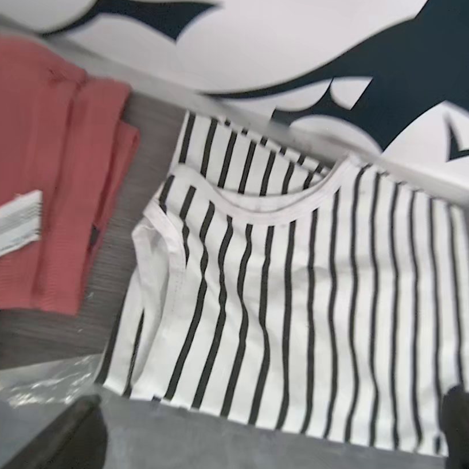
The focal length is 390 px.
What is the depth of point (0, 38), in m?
0.27
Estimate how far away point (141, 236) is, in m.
0.26
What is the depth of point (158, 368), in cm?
23.1
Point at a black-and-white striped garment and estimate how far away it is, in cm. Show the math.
Position in the image: (299, 309)
Edges: (275, 429), (339, 162)
Size in the image = sqrt((339 - 275)^2 + (429 - 162)^2) = 275 px
True size: about 19.8 cm
Depth = focal length * true size / size in the image = 390 * 19.8 / 275 = 28.1 cm
